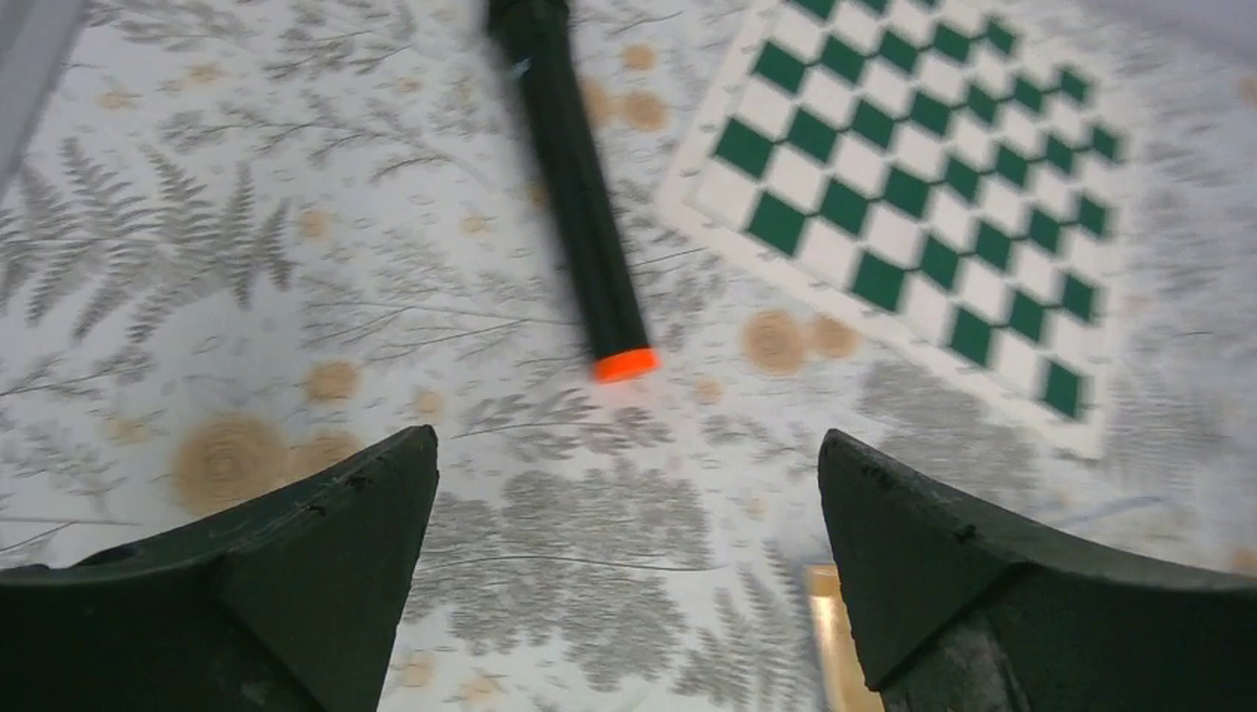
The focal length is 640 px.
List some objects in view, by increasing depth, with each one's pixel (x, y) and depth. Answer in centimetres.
1. black cylindrical flashlight: [532, 34]; 32.9 cm
2. green white checkerboard: [927, 175]; 43.4 cm

